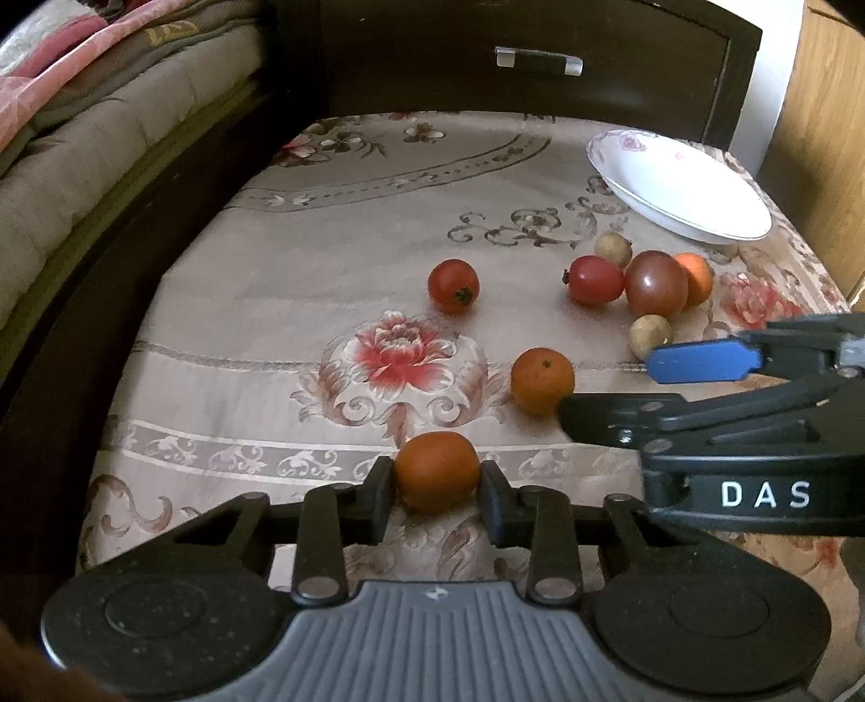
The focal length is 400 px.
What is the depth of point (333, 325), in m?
0.22
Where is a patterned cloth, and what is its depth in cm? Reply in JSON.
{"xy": [292, 352], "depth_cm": 20.6}
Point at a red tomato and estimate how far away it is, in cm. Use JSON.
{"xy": [596, 281], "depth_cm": 21.5}
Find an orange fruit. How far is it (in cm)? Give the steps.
Position in the image: (541, 373)
Endpoints: (518, 406), (562, 355)
Span in pixels = √((562 - 518)² + (406 - 355)²) = 67 px
Physical span ≈ 3.1 cm
Depth = focal length × physical span / span in pixels = 400 × 3.1 / 67 = 18.5 cm
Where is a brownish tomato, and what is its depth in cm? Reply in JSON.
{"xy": [656, 281], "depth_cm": 19.8}
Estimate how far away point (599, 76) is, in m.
0.32
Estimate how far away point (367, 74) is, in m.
0.34
